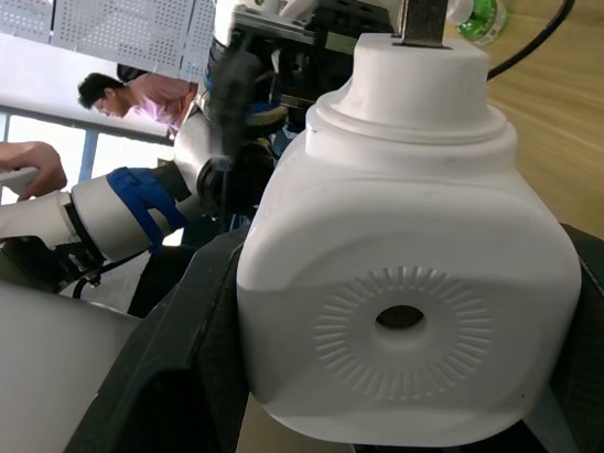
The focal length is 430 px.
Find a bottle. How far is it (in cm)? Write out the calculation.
Position in the image: (410, 276)
Opposite edges: (249, 231), (574, 251)
Apparent size = √((574 − 249)² + (251 − 231)²) = 326 px
Real size ≈ 5.1 cm
Distance = focal length × real size / apparent size = 430 × 5.1 / 326 = 6.7 cm
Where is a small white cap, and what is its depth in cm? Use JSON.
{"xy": [461, 3], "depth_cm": 38.6}
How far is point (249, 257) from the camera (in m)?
0.066
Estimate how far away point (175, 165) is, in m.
0.335
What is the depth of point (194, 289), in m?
0.070
